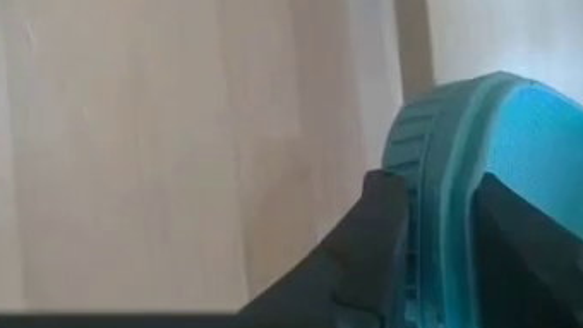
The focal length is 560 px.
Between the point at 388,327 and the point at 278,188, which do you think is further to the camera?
the point at 278,188

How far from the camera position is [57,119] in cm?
23.6

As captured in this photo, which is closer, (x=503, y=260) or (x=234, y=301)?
(x=503, y=260)

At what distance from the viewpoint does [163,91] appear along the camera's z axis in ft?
0.87

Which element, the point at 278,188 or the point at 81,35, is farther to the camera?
the point at 278,188

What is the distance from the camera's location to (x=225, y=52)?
0.946ft

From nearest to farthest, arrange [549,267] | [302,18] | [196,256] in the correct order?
1. [549,267]
2. [196,256]
3. [302,18]

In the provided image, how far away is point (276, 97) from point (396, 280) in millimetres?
239

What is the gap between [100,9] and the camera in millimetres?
249

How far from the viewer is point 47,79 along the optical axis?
9.24 inches

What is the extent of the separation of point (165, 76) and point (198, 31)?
29 millimetres

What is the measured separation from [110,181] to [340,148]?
13.7cm

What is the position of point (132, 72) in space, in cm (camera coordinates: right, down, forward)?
(-6.8, -4.0, 25.7)

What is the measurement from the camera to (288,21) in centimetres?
31.7

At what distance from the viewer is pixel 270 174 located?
0.994 feet

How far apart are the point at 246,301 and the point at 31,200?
4.30 inches

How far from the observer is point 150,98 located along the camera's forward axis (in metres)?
0.26

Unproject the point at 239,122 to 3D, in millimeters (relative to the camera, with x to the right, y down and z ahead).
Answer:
(-25, -21, 292)

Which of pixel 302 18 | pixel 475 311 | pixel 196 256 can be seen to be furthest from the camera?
pixel 302 18

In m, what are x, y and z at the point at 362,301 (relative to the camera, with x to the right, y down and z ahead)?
(0.008, 0.015, 0.062)

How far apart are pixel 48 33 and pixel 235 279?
0.14 metres

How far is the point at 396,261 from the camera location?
7.6 centimetres

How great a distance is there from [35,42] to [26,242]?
0.08m
